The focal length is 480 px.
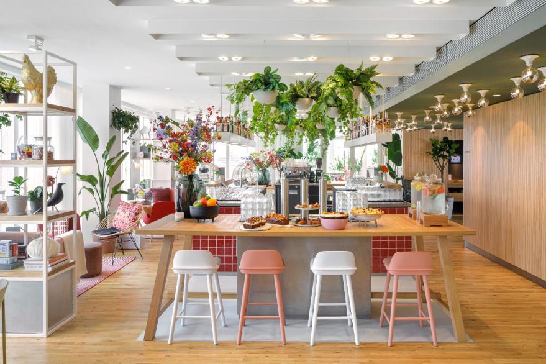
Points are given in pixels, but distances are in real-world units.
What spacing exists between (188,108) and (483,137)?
305 inches

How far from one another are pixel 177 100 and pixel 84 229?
13.1 ft

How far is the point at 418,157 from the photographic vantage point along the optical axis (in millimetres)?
13479

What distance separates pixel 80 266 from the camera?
5.70 meters

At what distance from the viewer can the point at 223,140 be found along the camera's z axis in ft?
22.8

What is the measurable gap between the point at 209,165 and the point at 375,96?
12.7ft

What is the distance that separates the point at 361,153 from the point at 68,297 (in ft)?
39.2

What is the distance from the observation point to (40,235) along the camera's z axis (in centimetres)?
658

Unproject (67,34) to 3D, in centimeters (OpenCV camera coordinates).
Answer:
(-228, -164, 520)

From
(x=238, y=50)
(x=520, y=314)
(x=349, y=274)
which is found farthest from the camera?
(x=238, y=50)

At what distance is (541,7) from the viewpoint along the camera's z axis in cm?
328

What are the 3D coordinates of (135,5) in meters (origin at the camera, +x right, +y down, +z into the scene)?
(-1.16, -1.49, 3.97)

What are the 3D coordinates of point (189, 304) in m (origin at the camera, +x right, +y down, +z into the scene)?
(-0.87, 1.27, 4.92)

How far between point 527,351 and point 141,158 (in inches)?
342

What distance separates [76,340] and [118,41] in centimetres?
338

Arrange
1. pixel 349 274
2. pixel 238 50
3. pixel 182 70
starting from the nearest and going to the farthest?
pixel 349 274, pixel 238 50, pixel 182 70

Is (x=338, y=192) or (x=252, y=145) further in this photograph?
(x=252, y=145)

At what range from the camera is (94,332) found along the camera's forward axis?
4.19 meters

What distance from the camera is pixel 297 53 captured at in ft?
19.0

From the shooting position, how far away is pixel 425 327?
4.34 m

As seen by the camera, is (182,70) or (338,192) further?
(182,70)

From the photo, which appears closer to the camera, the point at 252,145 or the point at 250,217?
the point at 250,217

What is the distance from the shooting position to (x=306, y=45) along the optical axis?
5.74 meters
